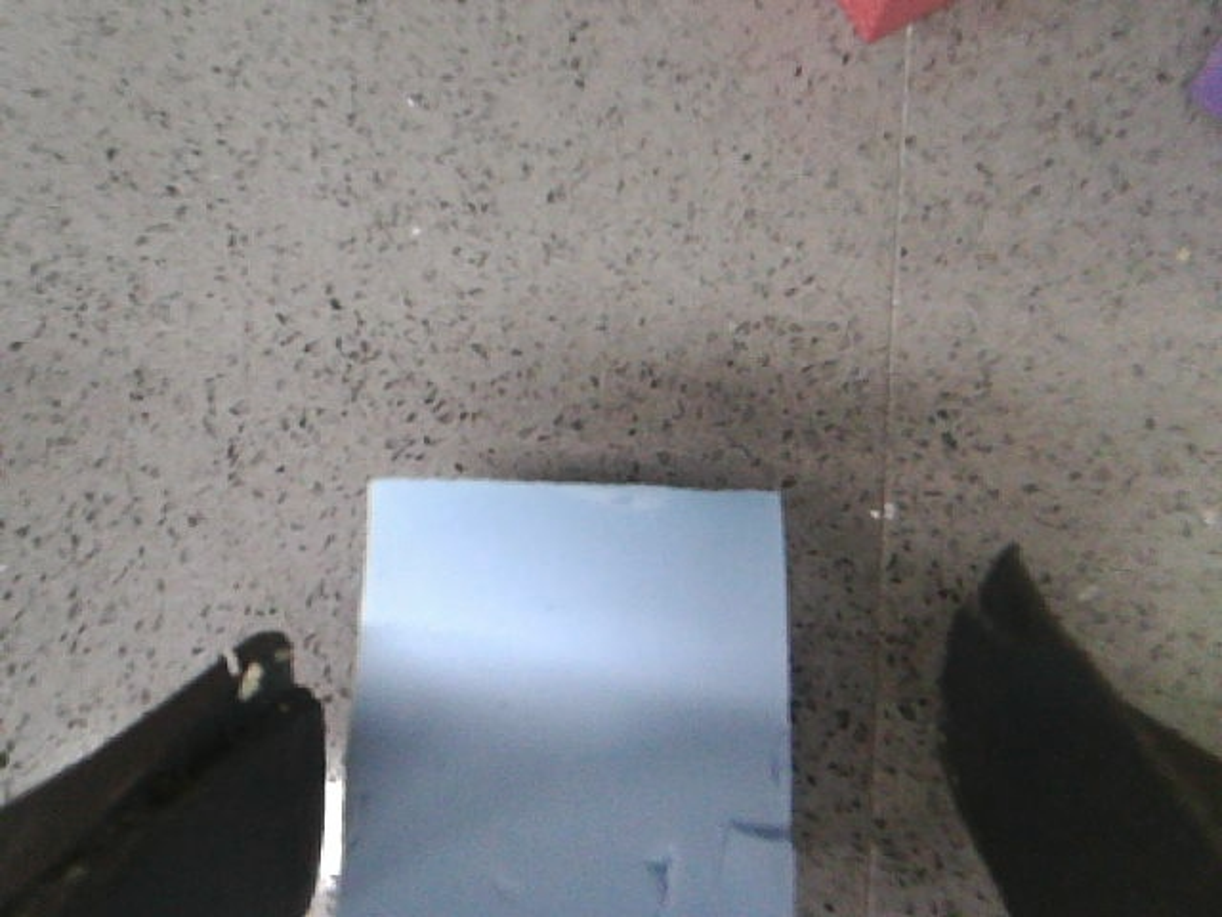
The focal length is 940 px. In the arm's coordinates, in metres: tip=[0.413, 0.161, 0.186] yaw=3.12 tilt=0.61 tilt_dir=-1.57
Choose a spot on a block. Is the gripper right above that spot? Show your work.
Block: pixel (575, 690)
Spot straight below the gripper: (630, 692)
Gap right in the image ≈ -0.008 m
Gap up in the image ≈ 0.000 m
Image right, in the arm's axes = (cos(yaw), sin(yaw)) = (cos(3.12), sin(3.12)) = (-1.000, 0.022)
Image up, in the arm's axes = (-sin(yaw), cos(yaw)) = (-0.022, -1.000)
Move = gap right × image right + gap up × image up = -0.008 × (-1.000, 0.022) + 0.000 × (-0.022, -1.000) = (0.008, 0.000) m
Target = tip + move = (0.413, 0.161) + (0.008, 0.000) = (0.421, 0.161) m
Length of the move = √(0.008² + 0.000²) = 0.008 m
Lined up (within 0.02 m)? 0.008 < 0.02, so yes
